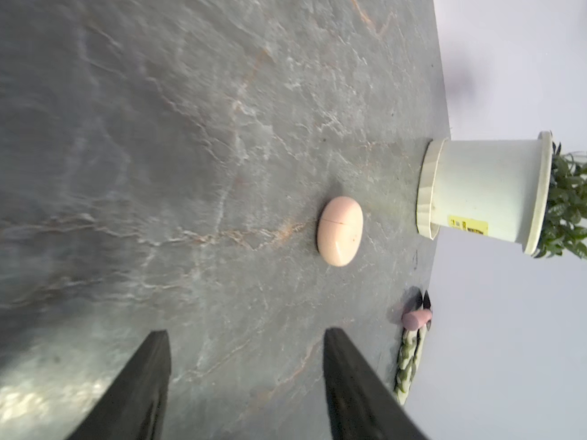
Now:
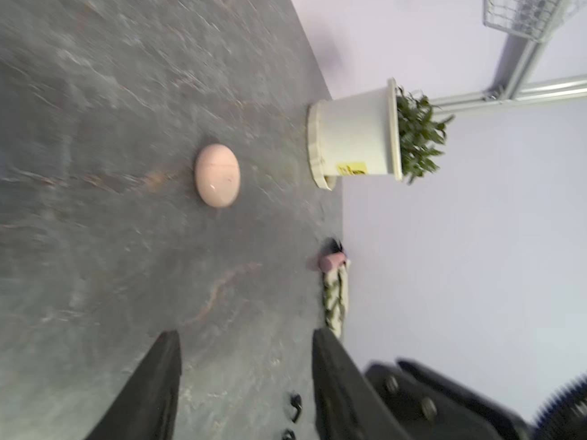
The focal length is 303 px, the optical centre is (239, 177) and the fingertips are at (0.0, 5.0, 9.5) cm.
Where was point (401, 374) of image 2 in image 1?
out of view
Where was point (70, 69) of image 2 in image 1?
[239, 120]
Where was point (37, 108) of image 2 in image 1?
[205, 164]
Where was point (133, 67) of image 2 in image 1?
[289, 113]
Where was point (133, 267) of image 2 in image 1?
[251, 326]
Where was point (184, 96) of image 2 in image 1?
[324, 141]
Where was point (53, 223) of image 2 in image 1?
[198, 282]
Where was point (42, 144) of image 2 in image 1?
[204, 201]
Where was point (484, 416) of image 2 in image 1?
out of view
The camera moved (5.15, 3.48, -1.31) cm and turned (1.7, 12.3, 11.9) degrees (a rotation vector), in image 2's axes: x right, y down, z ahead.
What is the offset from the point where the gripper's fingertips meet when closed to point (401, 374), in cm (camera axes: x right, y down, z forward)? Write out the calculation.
In image 1: out of view, so can't triangulate
Estimated depth: about 14.4 cm
Right of the camera: about 7.7 cm
Down from the camera: about 8.8 cm
Offset = (right, down, depth) - fingertips = (7.7, 8.8, 14.4) - (0.0, 5.0, 9.5) = (7.7, 3.8, 4.9) cm
Between the fingers? no
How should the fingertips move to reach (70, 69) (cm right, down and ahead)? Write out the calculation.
In image 1: (239, 120)
Lens distortion: small
Without the rotation = (239, 120) rotated by (-1.7, -12.3, -11.9) degrees = (162, 136)
Parallax in x = 162 - 70 = 92 px
Pixels from centre = 162 - 239 = -77 px
Depth = (focal length * move right - pixels from centre * move ahead) / parallax = (303 * 5.15 - (-77) * (-1.31)) / 92 = (1560.45 - 100.87) / 92 = 1459.58 / 92 = 15.9 cm
Right of the camera: about -8.9 cm
Down from the camera: about -5.3 cm
Offset = (right, down, depth) - fingertips = (-8.9, -5.3, 15.9) - (0.0, 5.0, 9.5) = (-8.9, -10.3, 6.4) cm
Between the fingers? no
